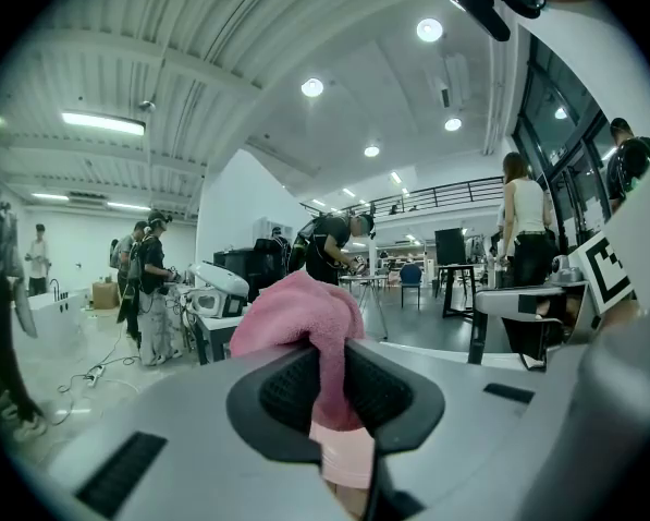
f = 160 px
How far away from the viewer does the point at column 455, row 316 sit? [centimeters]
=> 205.8 cm
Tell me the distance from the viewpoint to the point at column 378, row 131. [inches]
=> 200.0 in
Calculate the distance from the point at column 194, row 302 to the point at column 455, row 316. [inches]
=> 121.5 in
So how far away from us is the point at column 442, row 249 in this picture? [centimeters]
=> 207.7 cm
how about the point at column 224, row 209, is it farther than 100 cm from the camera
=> Yep
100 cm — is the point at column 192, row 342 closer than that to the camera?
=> Nope
